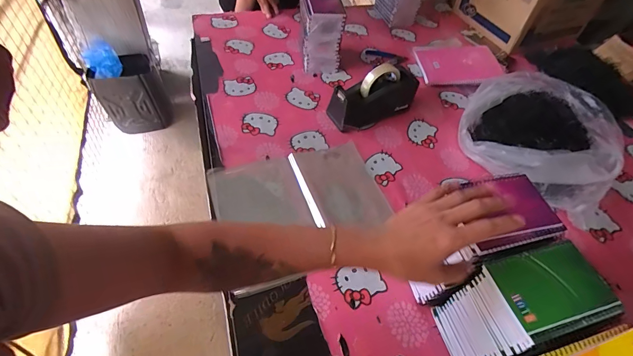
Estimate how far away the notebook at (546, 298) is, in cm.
40.3
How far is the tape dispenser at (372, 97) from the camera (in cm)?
81.1
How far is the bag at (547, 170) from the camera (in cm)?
79.1
